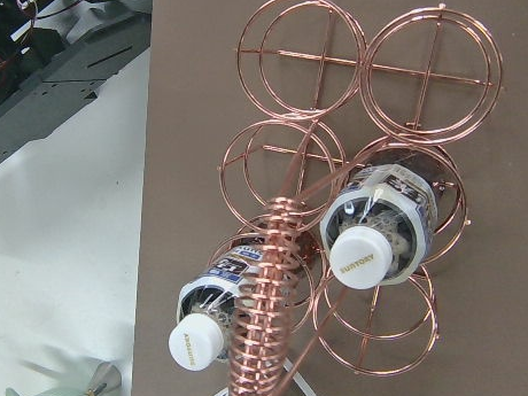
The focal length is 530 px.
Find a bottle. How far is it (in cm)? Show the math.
Location: (378, 225)
Edges: (344, 187), (429, 252)
Span in pixels = √((429 - 344)² + (252 - 187)²) = 107 px
Actual span ≈ 6.1 cm
Distance from the camera = focal length × actual span / span in pixels = 530 × 6.1 / 107 = 30.2 cm
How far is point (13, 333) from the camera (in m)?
0.781
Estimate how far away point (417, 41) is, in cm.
44.3
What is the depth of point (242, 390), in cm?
31.1
